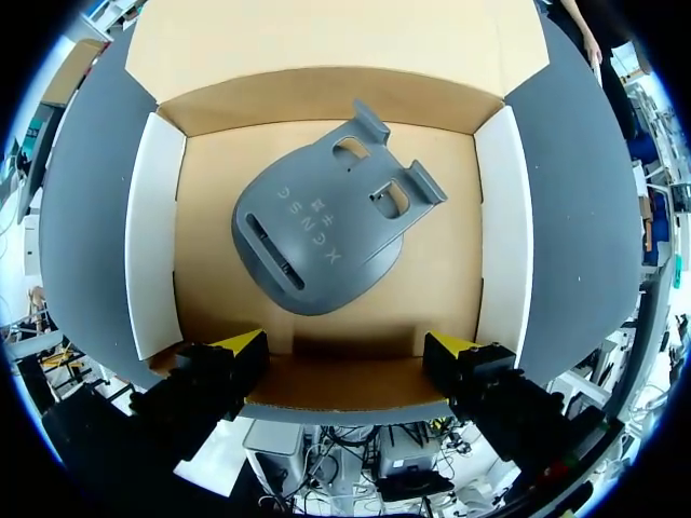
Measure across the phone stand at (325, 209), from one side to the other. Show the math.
True size ≈ 7.0 cm
Edge pixels: (279, 158), (384, 273)
Size in pixels = √((384 - 279)² + (273 - 158)²) = 156 px
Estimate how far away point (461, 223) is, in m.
0.114
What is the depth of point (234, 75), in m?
0.068
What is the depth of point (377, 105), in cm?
9.5
